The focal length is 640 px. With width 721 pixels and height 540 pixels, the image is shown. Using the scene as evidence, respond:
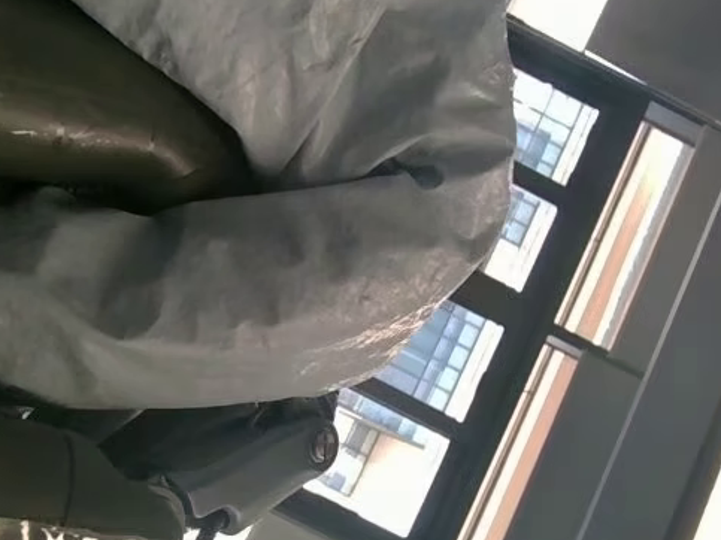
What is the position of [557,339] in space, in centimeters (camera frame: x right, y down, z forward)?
(81.5, 29.6, 281.2)

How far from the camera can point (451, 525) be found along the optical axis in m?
2.643

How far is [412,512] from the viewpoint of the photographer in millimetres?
2648

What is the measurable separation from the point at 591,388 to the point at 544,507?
20.71 inches

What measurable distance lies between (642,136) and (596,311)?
786 mm

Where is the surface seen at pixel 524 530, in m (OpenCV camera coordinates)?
(0.657, 1.057, 2.642)

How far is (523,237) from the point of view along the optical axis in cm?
296.4

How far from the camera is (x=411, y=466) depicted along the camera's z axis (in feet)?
8.828

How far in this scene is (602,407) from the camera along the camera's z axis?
2732 mm

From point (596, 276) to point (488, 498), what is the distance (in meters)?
1.043

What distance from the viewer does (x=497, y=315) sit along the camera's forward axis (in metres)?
2.893

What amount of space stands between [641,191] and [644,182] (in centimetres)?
4.0

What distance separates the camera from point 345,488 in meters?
2.687

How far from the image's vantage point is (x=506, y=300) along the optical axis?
2904mm

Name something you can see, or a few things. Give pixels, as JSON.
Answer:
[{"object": "grey package", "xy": [244, 227]}]
